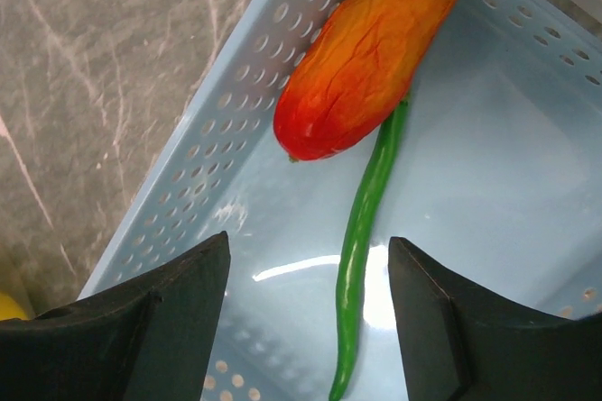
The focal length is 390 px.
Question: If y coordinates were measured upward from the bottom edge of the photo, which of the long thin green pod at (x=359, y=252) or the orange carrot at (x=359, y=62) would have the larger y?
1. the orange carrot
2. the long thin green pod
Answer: 1

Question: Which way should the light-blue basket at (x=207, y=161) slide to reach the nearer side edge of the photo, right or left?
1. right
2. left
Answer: 2

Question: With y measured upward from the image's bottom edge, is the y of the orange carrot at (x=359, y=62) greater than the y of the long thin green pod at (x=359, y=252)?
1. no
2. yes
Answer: 2

